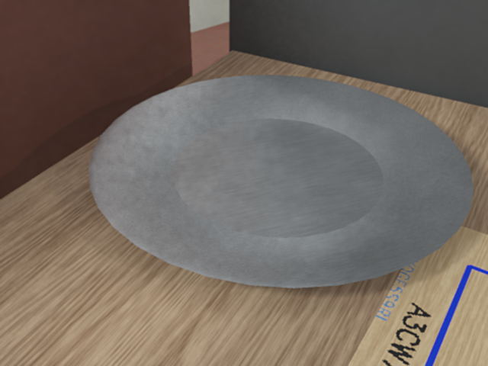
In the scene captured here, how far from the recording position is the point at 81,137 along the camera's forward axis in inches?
19.54

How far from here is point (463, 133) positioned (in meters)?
0.435

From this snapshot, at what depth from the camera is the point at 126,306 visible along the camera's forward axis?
0.281 meters

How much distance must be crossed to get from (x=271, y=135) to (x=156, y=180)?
10.6cm

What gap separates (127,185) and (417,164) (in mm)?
199

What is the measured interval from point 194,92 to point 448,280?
0.833 ft

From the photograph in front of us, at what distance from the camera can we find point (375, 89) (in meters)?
0.499

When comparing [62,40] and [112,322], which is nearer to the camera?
[112,322]

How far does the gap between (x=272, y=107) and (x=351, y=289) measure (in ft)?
0.657

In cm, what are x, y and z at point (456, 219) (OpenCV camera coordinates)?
(12.4, 2.2, 31.4)

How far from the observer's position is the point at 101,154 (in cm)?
36.8

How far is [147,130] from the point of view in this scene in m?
0.405

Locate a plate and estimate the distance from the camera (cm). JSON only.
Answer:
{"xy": [280, 181], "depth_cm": 36.9}

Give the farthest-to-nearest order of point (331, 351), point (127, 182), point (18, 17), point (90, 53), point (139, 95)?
1. point (139, 95)
2. point (90, 53)
3. point (18, 17)
4. point (127, 182)
5. point (331, 351)

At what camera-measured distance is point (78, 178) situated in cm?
37.6

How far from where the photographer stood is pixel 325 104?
44.9 cm

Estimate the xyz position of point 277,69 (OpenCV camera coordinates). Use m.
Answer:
(0.034, -0.114, 0.535)

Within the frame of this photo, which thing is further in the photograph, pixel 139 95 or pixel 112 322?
pixel 139 95
